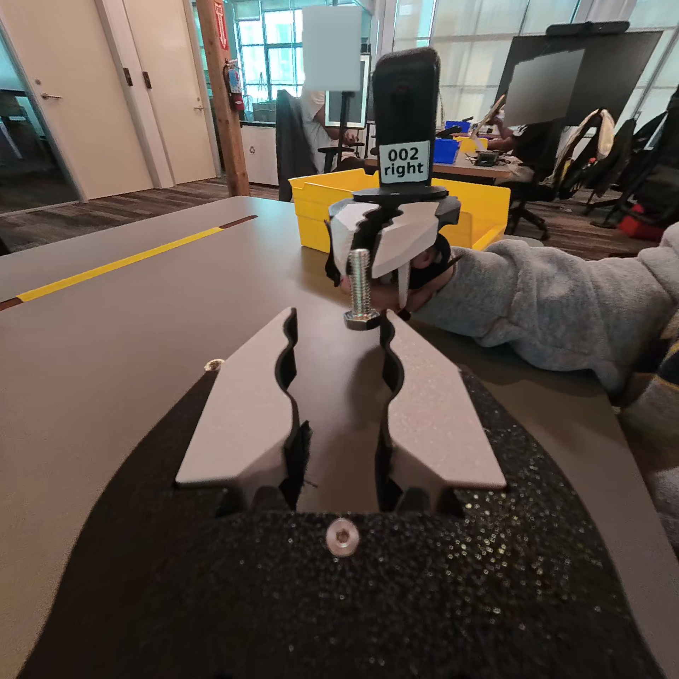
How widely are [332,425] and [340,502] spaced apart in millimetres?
53

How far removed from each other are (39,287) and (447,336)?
0.486m

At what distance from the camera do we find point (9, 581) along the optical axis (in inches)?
5.18

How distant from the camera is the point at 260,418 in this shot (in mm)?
77

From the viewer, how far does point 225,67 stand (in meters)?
2.768

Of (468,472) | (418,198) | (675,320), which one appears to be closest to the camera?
(468,472)

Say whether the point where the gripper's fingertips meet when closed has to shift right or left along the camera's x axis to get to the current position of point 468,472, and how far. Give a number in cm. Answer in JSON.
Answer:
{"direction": "right", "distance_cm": 2.9}

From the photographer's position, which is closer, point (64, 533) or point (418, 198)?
point (64, 533)

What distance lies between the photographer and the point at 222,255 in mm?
451

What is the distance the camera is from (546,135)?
222.8 centimetres

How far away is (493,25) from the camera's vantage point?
4.495 meters

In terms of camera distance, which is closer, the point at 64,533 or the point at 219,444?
the point at 219,444

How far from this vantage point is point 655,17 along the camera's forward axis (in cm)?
383.0

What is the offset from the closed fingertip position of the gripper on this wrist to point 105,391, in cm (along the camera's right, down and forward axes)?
(-18.3, 5.6, 7.1)

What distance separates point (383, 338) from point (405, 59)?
192mm

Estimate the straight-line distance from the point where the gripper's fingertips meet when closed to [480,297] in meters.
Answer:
0.165

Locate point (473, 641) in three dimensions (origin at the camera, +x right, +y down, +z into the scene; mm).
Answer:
(18, 42, 39)

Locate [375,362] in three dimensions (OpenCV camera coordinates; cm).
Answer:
(3.4, 2.2, 26.5)

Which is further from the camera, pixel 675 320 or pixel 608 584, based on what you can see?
pixel 675 320

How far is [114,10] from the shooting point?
2.924m

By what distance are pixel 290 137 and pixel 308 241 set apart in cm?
180.0

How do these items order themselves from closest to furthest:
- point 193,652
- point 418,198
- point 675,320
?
point 193,652 → point 418,198 → point 675,320

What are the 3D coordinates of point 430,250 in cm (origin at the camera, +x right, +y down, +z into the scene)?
(6.0, -5.8, 18.6)

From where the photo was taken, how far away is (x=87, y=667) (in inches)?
1.46

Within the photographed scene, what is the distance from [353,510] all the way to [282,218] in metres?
0.616

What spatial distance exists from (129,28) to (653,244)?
5.907m

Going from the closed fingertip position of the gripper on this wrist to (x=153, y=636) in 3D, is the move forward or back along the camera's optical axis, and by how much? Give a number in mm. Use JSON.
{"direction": "back", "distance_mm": 113}
